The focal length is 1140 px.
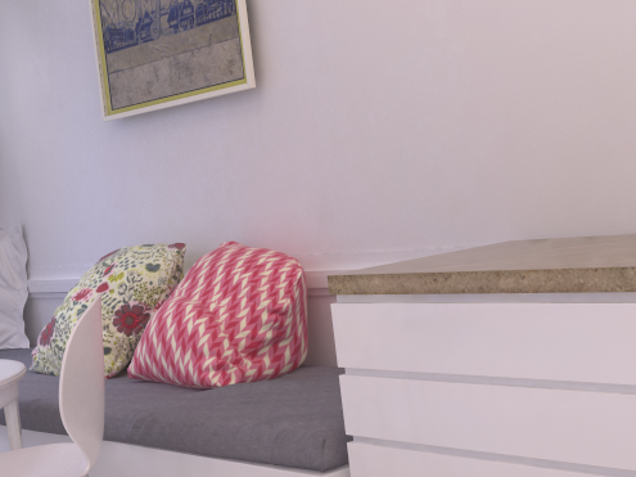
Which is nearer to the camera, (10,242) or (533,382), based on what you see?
(533,382)

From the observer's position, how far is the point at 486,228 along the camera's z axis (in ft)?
10.3

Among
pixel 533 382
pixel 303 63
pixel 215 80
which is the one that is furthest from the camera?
pixel 215 80

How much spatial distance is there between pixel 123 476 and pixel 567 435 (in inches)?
62.9

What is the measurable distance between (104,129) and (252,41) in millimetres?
1044

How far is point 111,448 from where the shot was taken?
3.36 metres

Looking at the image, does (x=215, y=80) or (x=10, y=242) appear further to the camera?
(x=10, y=242)

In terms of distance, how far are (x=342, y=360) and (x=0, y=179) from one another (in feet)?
10.6

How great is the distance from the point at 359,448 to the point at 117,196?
2.31m

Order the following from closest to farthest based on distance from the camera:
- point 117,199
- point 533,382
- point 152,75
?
point 533,382 < point 152,75 < point 117,199

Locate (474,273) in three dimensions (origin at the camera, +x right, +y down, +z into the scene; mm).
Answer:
(313, 69, 2266)

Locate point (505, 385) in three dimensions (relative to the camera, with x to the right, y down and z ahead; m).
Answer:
(0.37, 0.29, 2.26)

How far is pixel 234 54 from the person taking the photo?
3.83m

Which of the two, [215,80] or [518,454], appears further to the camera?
[215,80]

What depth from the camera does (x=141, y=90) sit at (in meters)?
4.28

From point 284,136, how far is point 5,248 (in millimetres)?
2088

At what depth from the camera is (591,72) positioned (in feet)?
9.25

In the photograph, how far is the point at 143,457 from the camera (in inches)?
127

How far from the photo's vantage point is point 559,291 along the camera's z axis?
211cm

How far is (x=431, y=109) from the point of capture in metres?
3.26

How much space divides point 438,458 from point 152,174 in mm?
2305

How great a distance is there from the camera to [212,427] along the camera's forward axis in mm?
2951

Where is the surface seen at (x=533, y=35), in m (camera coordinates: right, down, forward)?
(0.57, -0.53, 2.94)
